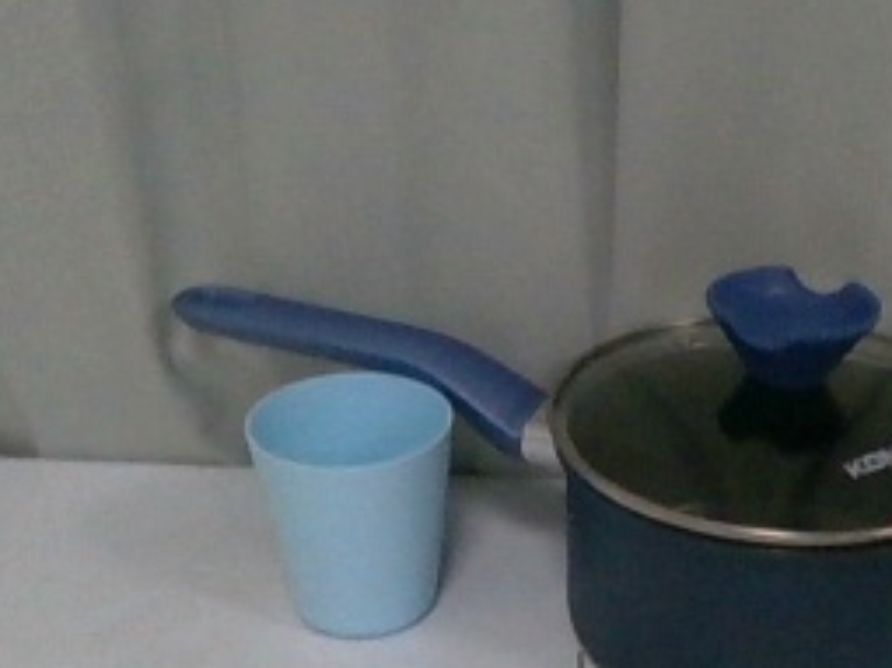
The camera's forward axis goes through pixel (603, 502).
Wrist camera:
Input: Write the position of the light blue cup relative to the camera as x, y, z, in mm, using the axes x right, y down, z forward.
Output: (-86, 26, 531)
